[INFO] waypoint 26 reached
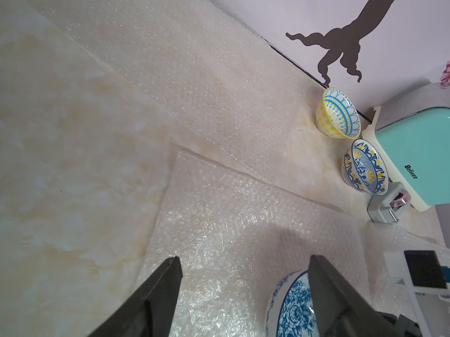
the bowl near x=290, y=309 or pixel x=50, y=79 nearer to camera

the bowl near x=290, y=309

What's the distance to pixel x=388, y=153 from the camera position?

44.7 centimeters

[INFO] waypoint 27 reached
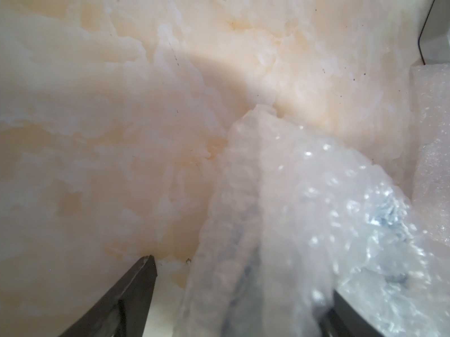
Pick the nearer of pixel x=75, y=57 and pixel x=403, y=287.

pixel x=75, y=57

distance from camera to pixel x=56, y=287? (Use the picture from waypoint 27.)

7.8 centimeters

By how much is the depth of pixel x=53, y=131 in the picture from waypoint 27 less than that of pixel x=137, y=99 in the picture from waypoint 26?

19.8 centimeters

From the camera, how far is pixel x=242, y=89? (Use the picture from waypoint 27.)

11.8 centimeters

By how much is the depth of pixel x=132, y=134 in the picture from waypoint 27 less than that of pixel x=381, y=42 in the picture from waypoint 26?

31.5 centimeters

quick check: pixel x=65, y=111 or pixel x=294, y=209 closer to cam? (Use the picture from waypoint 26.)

pixel x=65, y=111

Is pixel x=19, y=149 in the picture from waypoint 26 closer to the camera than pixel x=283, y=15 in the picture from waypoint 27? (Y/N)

N

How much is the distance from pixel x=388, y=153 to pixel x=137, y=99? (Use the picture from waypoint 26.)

56.9 centimeters

